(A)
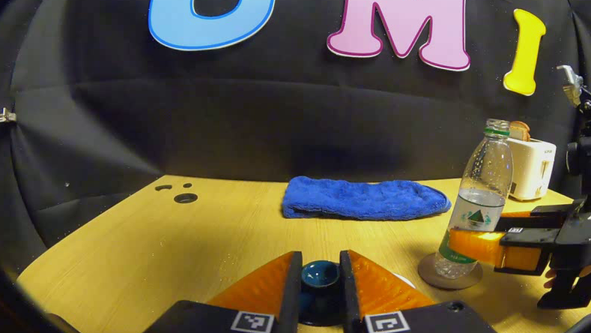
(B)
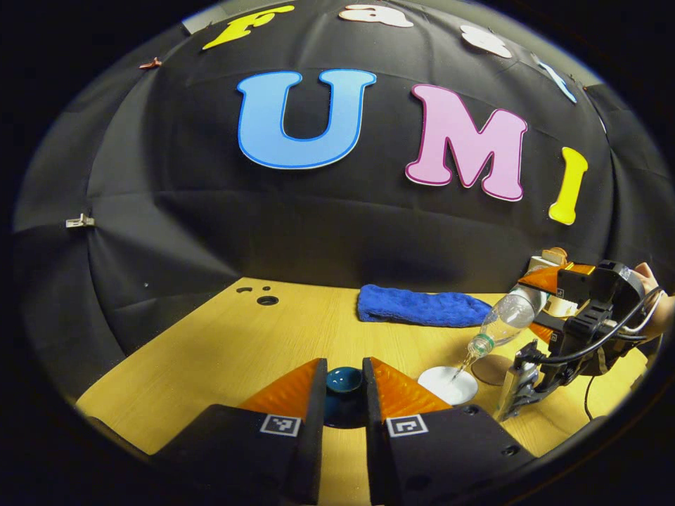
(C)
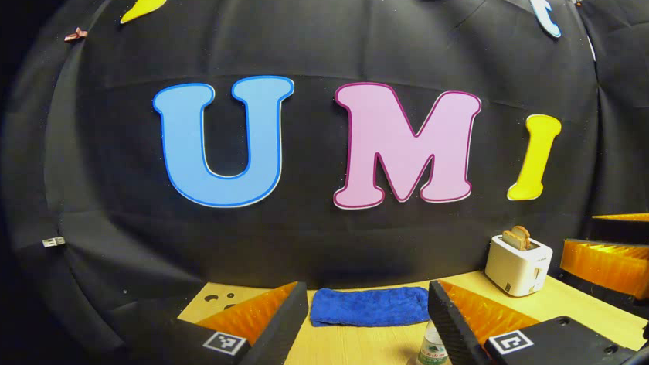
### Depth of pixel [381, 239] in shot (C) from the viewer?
60.5 cm

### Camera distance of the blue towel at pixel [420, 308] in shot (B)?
52.1 cm

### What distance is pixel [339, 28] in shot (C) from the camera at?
46.0 cm

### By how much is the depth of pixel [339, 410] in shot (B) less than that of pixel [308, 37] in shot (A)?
31.6 cm

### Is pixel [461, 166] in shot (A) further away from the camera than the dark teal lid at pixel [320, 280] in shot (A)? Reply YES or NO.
YES

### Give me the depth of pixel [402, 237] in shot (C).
60.7 cm

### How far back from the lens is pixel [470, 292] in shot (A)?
20.1 cm

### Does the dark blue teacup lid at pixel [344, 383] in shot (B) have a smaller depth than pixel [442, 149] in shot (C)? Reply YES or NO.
YES

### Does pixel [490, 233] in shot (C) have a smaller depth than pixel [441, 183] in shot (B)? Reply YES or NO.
NO

